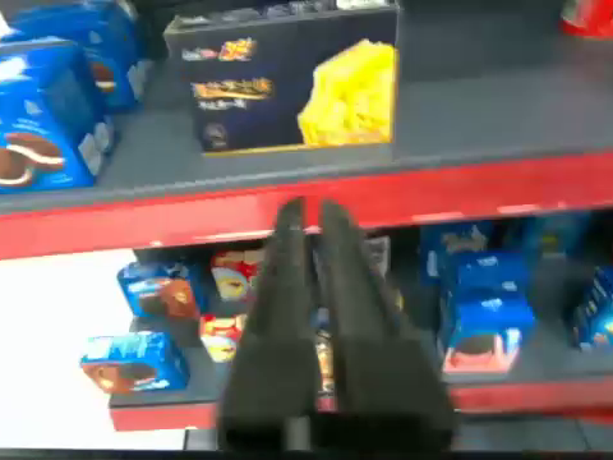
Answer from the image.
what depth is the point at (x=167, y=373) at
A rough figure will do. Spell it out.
Fifty-seven centimetres.
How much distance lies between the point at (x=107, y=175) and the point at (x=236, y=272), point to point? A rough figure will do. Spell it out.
Forty-two centimetres.
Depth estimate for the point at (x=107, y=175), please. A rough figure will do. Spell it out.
Twenty-five centimetres.
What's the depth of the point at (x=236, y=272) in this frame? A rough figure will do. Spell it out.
Sixty-six centimetres.
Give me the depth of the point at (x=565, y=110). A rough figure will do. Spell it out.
Thirty-four centimetres.
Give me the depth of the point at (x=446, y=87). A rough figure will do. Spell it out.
Thirty-seven centimetres.
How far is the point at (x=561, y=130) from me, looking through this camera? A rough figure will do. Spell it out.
Thirty-two centimetres.
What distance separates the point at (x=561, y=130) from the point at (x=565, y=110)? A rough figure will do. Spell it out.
Three centimetres.
